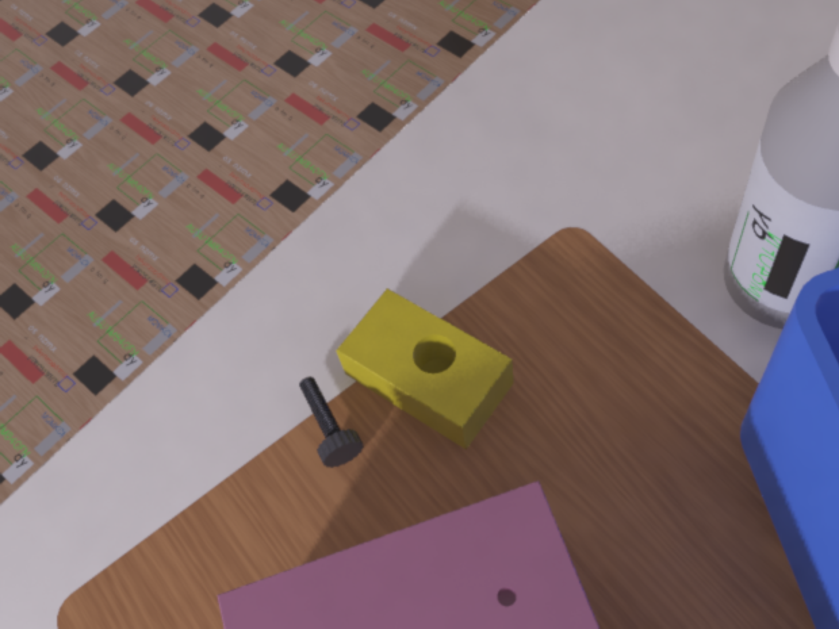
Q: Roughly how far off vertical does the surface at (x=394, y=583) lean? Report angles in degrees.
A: 90°
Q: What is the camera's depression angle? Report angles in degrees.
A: 60°
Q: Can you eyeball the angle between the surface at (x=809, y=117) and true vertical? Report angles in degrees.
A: 27°
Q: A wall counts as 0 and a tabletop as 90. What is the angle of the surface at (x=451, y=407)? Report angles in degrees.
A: 90°
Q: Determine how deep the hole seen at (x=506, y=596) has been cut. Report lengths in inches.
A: 0.2in
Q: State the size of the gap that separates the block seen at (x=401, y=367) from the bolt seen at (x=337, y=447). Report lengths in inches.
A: 0.5in
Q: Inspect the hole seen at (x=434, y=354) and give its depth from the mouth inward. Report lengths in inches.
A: 0.9in
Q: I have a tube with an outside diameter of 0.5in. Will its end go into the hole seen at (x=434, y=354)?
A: yes
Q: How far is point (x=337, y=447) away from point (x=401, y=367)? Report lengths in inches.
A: 1.7in
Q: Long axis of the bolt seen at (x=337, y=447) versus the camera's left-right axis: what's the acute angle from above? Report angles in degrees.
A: 63°
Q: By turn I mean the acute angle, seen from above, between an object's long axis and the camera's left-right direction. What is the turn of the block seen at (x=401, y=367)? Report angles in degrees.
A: 36°
